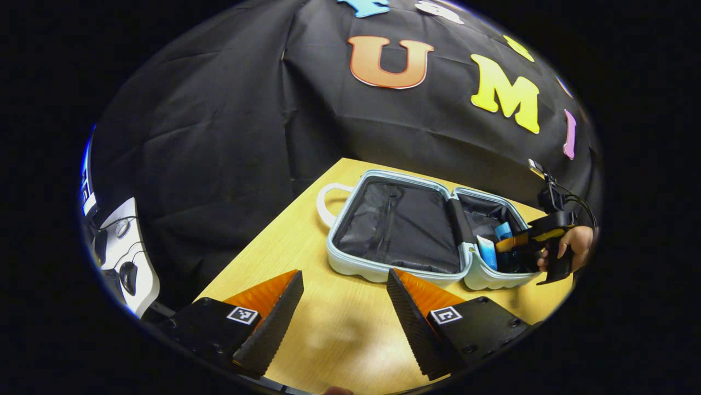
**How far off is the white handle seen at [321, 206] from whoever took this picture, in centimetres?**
31 centimetres.

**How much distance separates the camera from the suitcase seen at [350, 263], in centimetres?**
21 centimetres.

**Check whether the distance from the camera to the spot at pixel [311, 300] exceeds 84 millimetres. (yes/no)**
Yes.

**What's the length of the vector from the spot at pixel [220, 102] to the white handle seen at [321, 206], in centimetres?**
57 centimetres.

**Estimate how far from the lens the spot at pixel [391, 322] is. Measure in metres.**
0.17 metres.

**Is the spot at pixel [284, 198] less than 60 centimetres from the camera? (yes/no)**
No.

